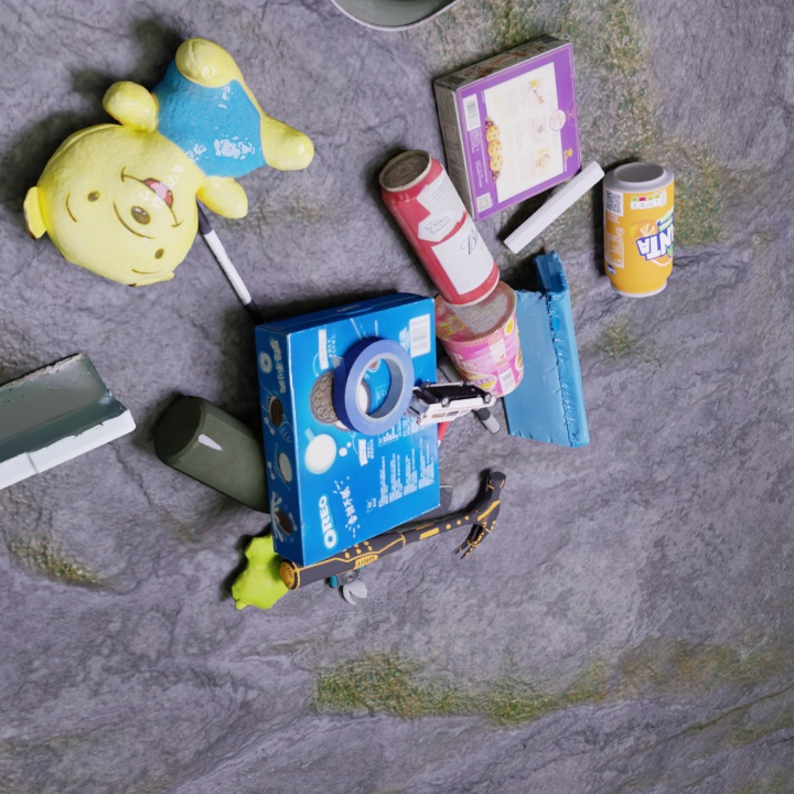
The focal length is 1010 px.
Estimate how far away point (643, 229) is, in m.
1.135
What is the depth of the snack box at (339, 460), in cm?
101.8
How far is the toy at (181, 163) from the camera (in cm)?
82.3
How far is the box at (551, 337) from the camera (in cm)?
118.8
